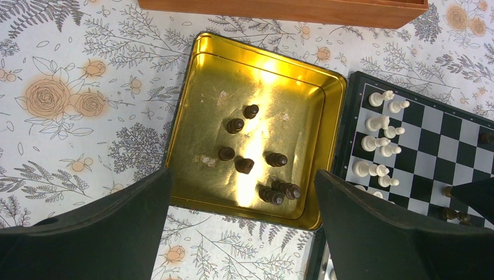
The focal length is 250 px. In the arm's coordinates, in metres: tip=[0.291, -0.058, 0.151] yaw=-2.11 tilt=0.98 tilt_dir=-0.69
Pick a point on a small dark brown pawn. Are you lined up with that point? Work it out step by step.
Small dark brown pawn: at (235, 123)
Where the gripper would land if lowered vertically: (219, 169)
Error right in the picture ~ 0.012 m
Error up in the picture ~ 0.047 m
Picture right, in the arm's axes = (cos(yaw), sin(yaw)) = (cos(-2.11), sin(-2.11)) = (-0.513, -0.858)
Picture up, in the arm's axes = (-sin(yaw), cos(yaw)) = (0.858, -0.513)
Move = error right * picture right + error up * picture up = 0.012 * (-0.513, -0.858) + 0.047 * (0.858, -0.513) = (0.034, -0.034) m
Goal = tip + move = (0.291, -0.058) + (0.034, -0.034) = (0.325, -0.092) m
Distance to move = sqrt(0.034**2 + (-0.034)**2) = 0.048 m
Lined up (within 0.02 m)? 0.048 >= 0.02, so no
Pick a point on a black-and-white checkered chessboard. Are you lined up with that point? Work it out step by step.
Black-and-white checkered chessboard: at (443, 158)
Where the gripper would land if lowered vertically: (219, 169)
Error right in the picture ~ 0.301 m
Error up in the picture ~ 0.015 m
Picture right, in the arm's axes = (cos(yaw), sin(yaw)) = (cos(-2.11), sin(-2.11)) = (-0.513, -0.858)
Picture up, in the arm's axes = (-sin(yaw), cos(yaw)) = (0.858, -0.513)
Move = error right * picture right + error up * picture up = 0.301 * (-0.513, -0.858) + 0.015 * (0.858, -0.513) = (-0.142, -0.266) m
Goal = tip + move = (0.291, -0.058) + (-0.142, -0.266) = (0.149, -0.324) m
Distance to move = sqrt((-0.142)**2 + (-0.266)**2) = 0.302 m
Lined up (within 0.02 m)? 0.302 >= 0.02, so no
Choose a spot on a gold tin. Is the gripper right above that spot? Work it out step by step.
Gold tin: at (240, 76)
Where the gripper would land if lowered vertically: (219, 169)
Error right in the picture ~ 0.023 m
Error up in the picture ~ 0.109 m
Picture right, in the arm's axes = (cos(yaw), sin(yaw)) = (cos(-2.11), sin(-2.11)) = (-0.513, -0.858)
Picture up, in the arm's axes = (-sin(yaw), cos(yaw)) = (0.858, -0.513)
Move = error right * picture right + error up * picture up = 0.023 * (-0.513, -0.858) + 0.109 * (0.858, -0.513) = (0.082, -0.076) m
Goal = tip + move = (0.291, -0.058) + (0.082, -0.076) = (0.373, -0.134) m
Distance to move = sqrt(0.082**2 + (-0.076)**2) = 0.112 m
Lined up (within 0.02 m)? 0.112 >= 0.02, so no
